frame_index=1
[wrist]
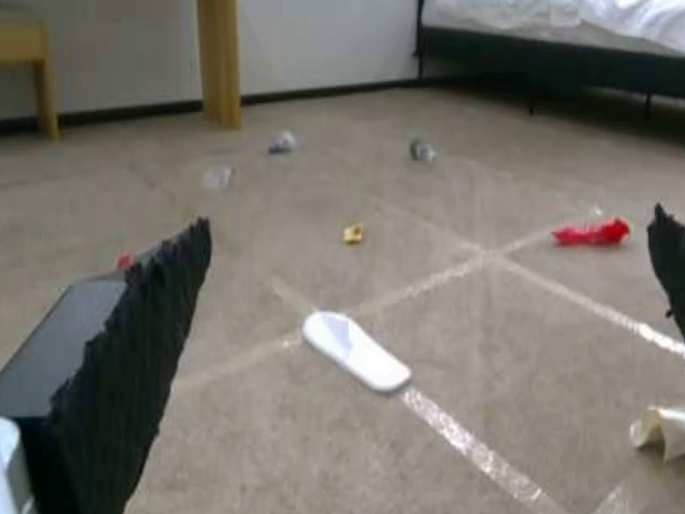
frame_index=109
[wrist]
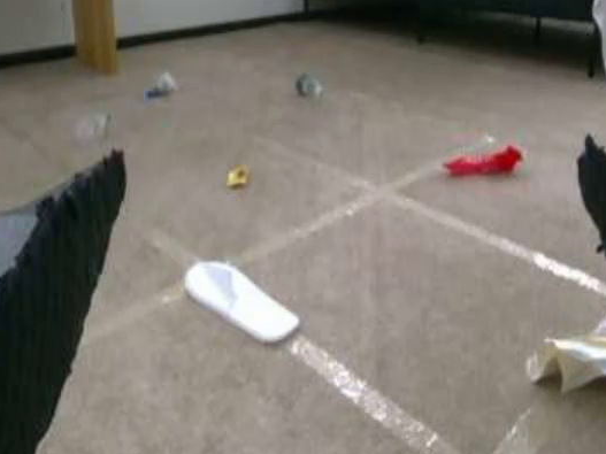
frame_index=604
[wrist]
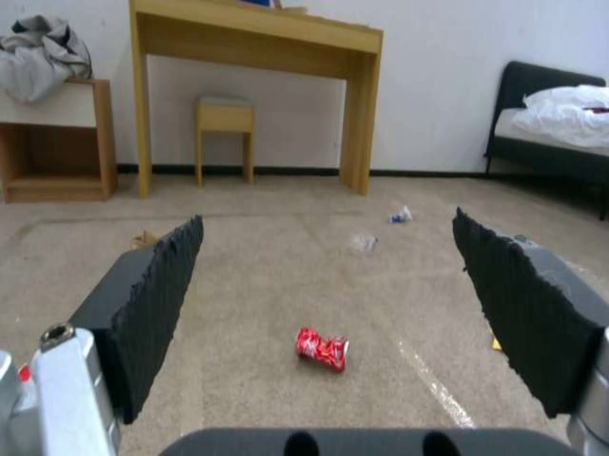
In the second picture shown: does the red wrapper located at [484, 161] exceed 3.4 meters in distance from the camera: No.
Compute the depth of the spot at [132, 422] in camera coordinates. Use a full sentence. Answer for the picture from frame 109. The depth of the spot at [132, 422] is 0.83 meters.
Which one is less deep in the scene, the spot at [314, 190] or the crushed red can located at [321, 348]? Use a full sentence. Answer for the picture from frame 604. Between the crushed red can located at [321, 348] and the spot at [314, 190], the nearer to the camera turns out to be the crushed red can located at [321, 348].
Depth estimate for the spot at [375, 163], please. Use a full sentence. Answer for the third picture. The spot at [375, 163] appears at a camera distance of 2.60 meters.
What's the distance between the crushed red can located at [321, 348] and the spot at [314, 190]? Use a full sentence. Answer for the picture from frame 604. The direct distance between the crushed red can located at [321, 348] and the spot at [314, 190] works out to 1.36 meters.
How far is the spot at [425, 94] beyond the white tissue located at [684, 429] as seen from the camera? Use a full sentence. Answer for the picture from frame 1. The additional distance from the camera to the spot at [425, 94], beyond the white tissue located at [684, 429], is 2.75 meters.
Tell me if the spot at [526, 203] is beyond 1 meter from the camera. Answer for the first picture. Yes.
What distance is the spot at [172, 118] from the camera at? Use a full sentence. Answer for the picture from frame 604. By my estimate, the spot at [172, 118] is 2.02 meters from the camera.
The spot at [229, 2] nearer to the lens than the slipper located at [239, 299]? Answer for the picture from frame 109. No.
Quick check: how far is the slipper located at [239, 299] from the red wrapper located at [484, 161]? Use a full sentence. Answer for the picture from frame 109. Going straight from the slipper located at [239, 299] to the red wrapper located at [484, 161] covers 0.85 meters.
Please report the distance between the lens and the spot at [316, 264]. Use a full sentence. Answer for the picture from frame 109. The camera's distance to the spot at [316, 264] comes out to 1.18 meters.
